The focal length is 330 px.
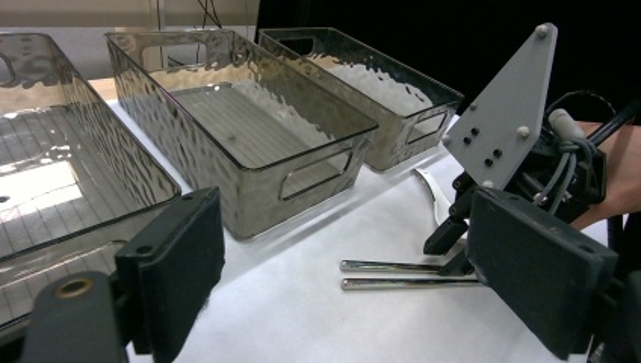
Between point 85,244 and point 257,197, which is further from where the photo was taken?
point 257,197

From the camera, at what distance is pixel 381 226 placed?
31.9 cm

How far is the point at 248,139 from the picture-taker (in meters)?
0.377

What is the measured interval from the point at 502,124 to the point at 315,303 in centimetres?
17.2

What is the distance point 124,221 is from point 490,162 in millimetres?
206

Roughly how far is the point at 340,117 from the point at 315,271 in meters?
0.163

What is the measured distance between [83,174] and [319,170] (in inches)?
8.60

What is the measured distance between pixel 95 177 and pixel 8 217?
0.063 m

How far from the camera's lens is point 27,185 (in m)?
0.259

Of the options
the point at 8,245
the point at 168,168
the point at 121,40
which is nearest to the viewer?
the point at 8,245

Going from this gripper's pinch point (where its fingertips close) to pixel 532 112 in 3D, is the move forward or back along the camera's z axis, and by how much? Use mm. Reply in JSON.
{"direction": "forward", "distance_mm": 60}

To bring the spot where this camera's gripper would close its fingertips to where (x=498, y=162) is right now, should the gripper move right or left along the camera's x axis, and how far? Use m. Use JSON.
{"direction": "right", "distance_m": 0.094}

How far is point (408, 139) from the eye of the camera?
15.12 inches

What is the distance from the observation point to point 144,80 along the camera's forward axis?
0.981 feet

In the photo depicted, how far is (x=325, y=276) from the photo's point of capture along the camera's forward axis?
26.0 cm

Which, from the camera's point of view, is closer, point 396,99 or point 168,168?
point 168,168

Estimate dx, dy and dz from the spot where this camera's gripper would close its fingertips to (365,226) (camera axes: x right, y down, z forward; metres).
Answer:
(0.033, 0.035, 0.201)

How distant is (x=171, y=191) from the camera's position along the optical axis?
19.6 centimetres

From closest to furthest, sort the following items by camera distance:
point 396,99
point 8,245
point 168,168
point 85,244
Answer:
point 85,244
point 8,245
point 168,168
point 396,99

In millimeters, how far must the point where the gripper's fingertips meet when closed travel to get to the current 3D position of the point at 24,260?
144

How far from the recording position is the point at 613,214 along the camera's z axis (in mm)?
222

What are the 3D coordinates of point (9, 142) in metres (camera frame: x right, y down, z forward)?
(-0.275, -0.034, 0.289)

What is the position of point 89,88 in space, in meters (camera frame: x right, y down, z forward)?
(-0.181, -0.073, 0.256)

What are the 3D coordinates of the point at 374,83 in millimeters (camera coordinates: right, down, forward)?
(86, -156, 526)

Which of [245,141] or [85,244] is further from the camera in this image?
[245,141]

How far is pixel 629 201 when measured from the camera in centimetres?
21.4

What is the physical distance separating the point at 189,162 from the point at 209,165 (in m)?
0.037
